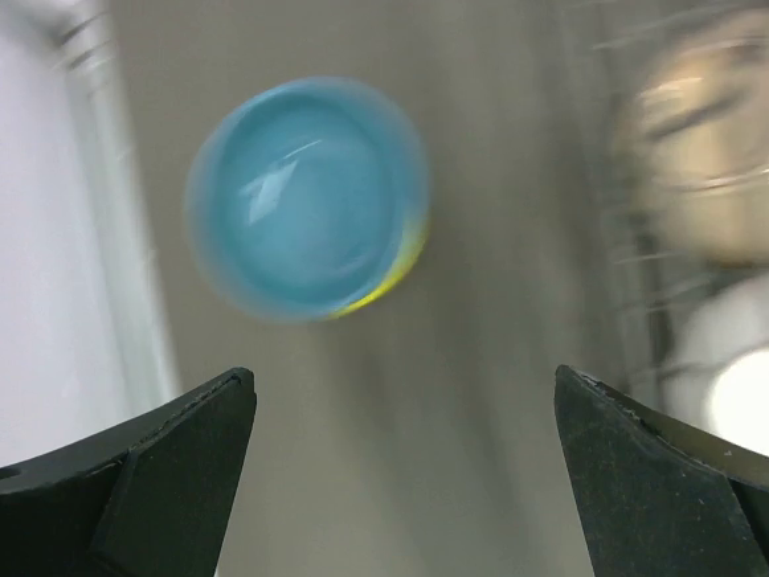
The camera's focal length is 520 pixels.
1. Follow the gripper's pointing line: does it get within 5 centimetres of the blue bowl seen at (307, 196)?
No
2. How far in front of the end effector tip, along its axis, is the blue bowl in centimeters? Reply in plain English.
The axial distance from the jaws to the blue bowl is 15.8 centimetres.
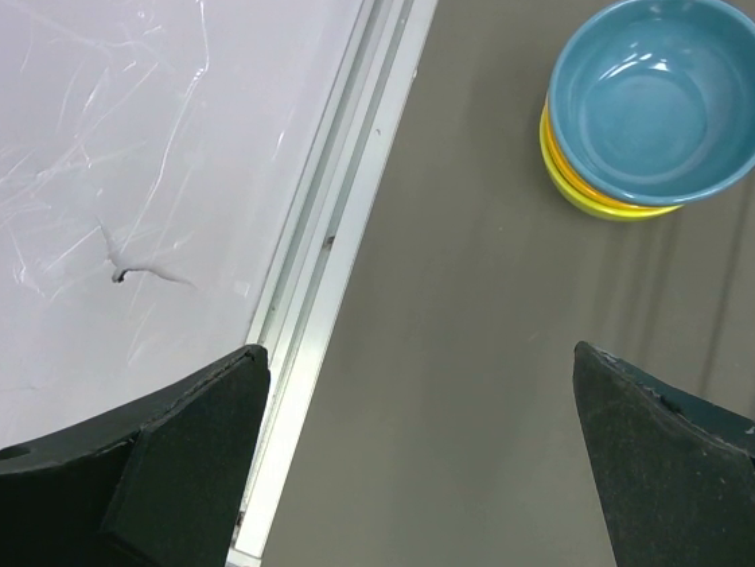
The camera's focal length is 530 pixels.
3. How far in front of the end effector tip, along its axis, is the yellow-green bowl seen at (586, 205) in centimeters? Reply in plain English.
The axial distance from the jaws to the yellow-green bowl seen at (586, 205) is 16.4 centimetres.
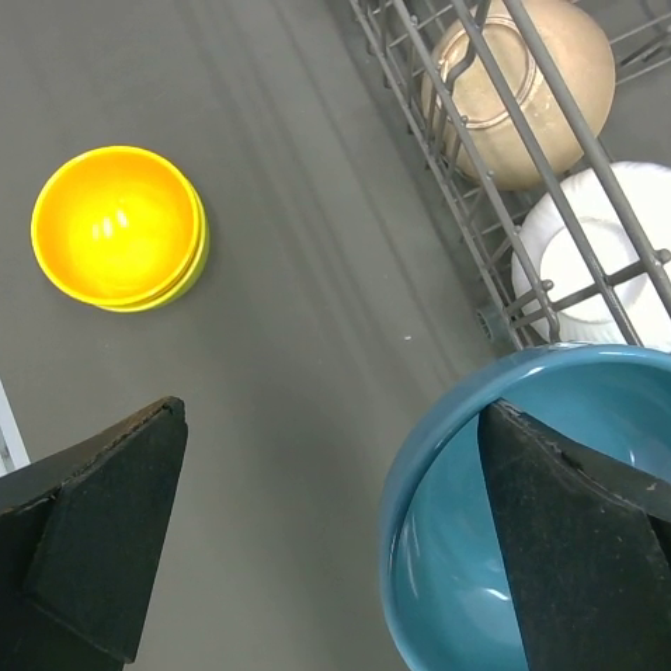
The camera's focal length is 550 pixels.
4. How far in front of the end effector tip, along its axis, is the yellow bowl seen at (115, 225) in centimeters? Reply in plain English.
The axial distance from the jaws to the yellow bowl seen at (115, 225) is 23.2 centimetres.
